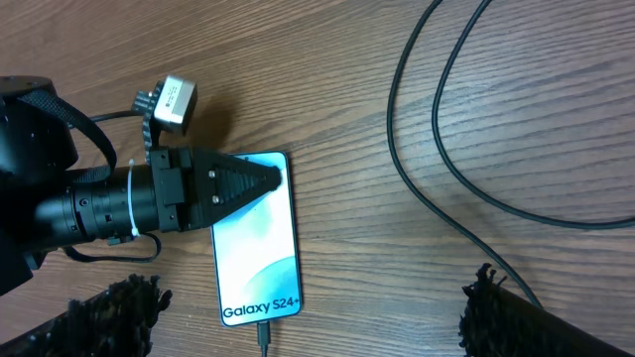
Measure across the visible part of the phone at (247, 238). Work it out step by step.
Actual size ~ 8.3 cm
Edge pixels: (213, 242), (295, 234)
Apparent size = sqrt((295 - 213)**2 + (242 - 234)**2) = 82 px
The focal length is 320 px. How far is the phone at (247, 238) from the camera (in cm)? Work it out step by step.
Depth = focal length * actual size / apparent size = 320 * 8.3 / 82 = 32.4 cm
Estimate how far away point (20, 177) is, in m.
0.208
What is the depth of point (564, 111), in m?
0.235
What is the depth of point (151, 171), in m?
0.255
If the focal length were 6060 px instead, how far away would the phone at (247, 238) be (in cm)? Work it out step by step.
Depth = focal length * actual size / apparent size = 6060 * 8.3 / 82 = 613.4 cm
